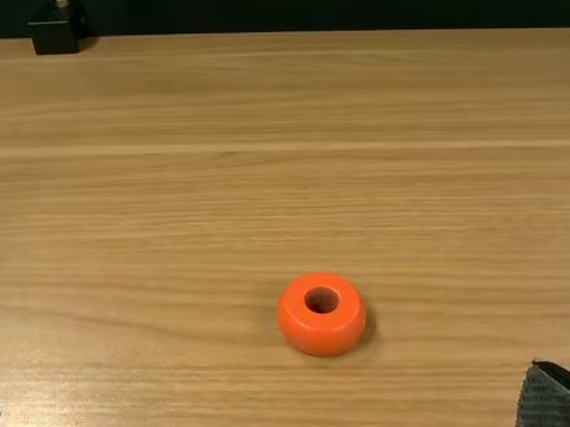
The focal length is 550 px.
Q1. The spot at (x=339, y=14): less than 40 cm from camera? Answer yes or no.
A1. No.

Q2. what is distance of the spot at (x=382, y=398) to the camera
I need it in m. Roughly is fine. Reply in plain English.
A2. The distance from the camera to the spot at (x=382, y=398) is 0.25 m.

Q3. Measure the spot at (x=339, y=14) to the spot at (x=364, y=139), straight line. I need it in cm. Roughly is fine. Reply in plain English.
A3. The actual distance between the spot at (x=339, y=14) and the spot at (x=364, y=139) is close to 33 cm.

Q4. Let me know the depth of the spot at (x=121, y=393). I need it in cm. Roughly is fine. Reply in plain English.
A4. The estimated depth of the spot at (x=121, y=393) from the camera is 25 cm.

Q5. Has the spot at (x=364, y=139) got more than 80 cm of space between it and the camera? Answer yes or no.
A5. No.

